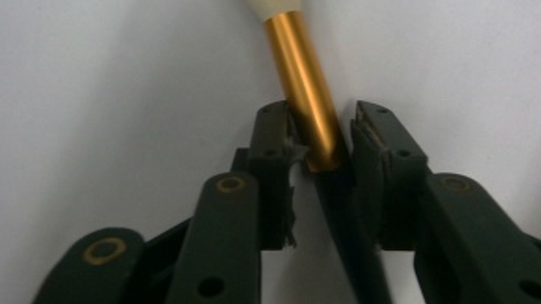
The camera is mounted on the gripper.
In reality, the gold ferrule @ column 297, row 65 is 0.4 inches wide.
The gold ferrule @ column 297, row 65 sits 3.4 inches from the camera.
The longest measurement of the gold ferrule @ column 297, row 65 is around 1.7 inches.
